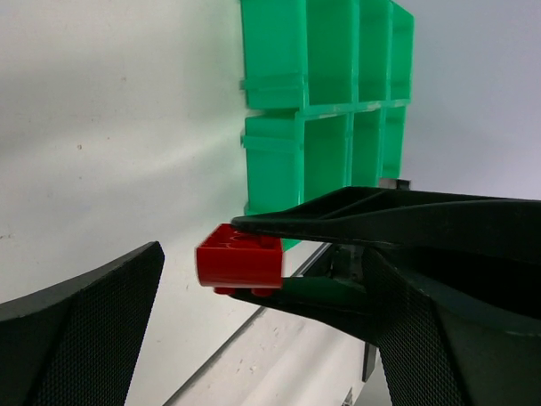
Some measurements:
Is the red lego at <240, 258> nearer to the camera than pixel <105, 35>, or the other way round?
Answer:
red lego at <240, 258>
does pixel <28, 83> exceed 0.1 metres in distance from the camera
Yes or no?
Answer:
yes
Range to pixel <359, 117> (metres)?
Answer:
0.535
